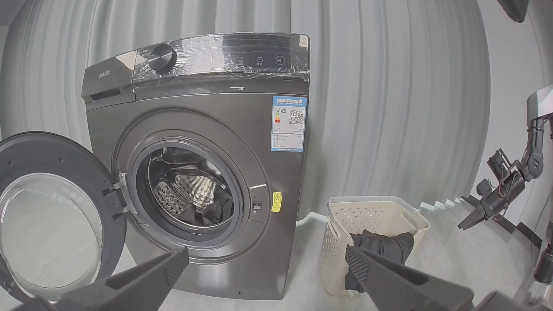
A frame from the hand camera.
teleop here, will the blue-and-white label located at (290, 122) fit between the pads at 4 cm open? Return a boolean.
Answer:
false
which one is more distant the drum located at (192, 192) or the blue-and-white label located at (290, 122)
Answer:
The drum is the farther one.
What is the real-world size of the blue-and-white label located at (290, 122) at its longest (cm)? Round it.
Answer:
Estimated 11 cm.
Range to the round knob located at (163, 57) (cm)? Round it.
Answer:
Somewhere near 26 cm.
